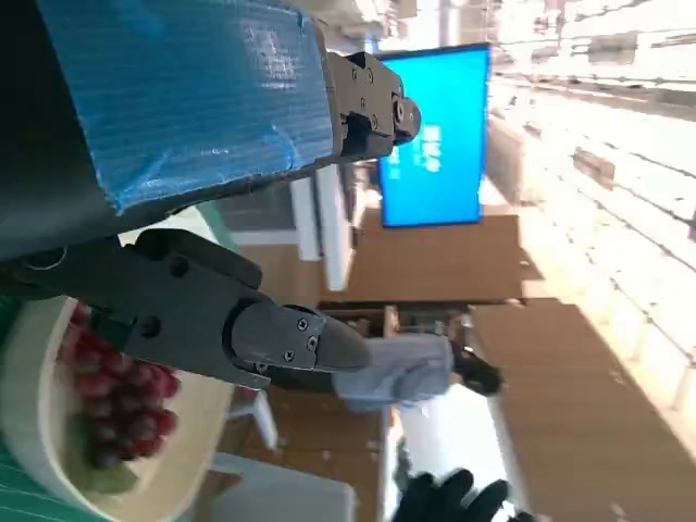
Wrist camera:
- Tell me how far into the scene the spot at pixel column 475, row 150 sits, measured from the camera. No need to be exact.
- 4 feet
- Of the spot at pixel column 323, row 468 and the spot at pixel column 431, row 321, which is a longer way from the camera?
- The spot at pixel column 431, row 321
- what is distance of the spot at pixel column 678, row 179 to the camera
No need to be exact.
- 10 feet
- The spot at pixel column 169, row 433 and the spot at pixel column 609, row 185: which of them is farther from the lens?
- The spot at pixel column 609, row 185
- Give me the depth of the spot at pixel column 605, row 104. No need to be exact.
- 13 feet
